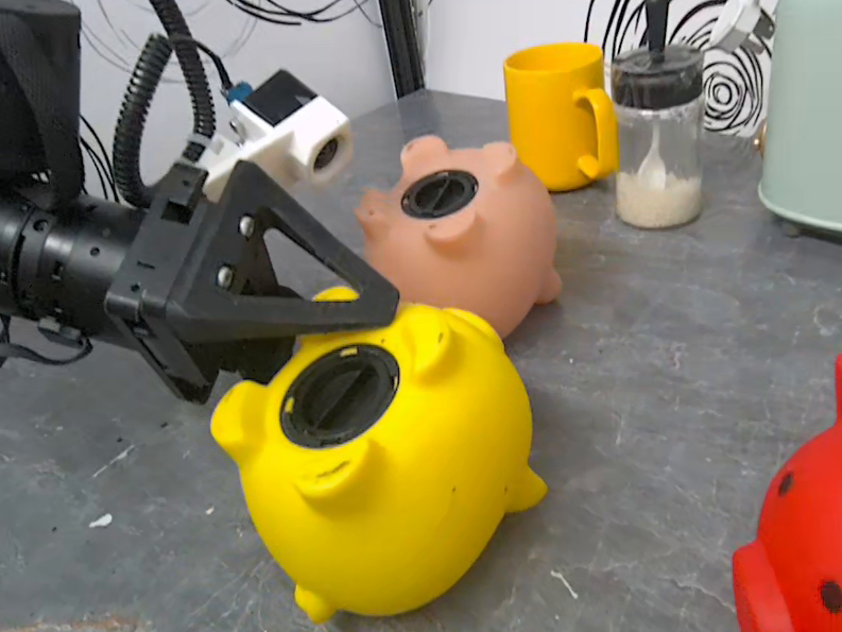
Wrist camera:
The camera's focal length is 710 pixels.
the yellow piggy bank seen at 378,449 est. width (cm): 10.6
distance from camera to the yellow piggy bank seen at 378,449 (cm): 23.3
